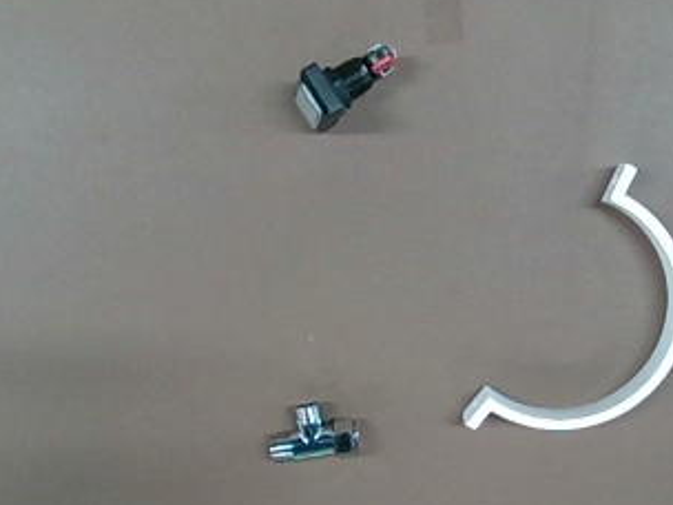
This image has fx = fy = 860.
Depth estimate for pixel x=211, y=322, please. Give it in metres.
0.581
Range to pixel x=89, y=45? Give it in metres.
0.578
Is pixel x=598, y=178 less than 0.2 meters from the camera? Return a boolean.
false
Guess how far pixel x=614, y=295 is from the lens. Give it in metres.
0.559
